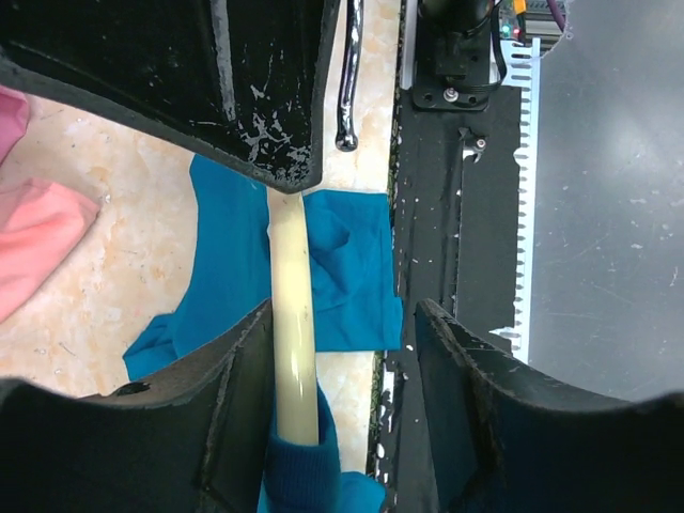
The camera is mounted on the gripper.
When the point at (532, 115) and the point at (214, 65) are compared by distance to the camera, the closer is the point at (214, 65).
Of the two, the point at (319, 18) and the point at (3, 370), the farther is the point at (3, 370).
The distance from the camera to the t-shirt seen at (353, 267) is 36.8 cm.
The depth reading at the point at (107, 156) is 40.1 cm.
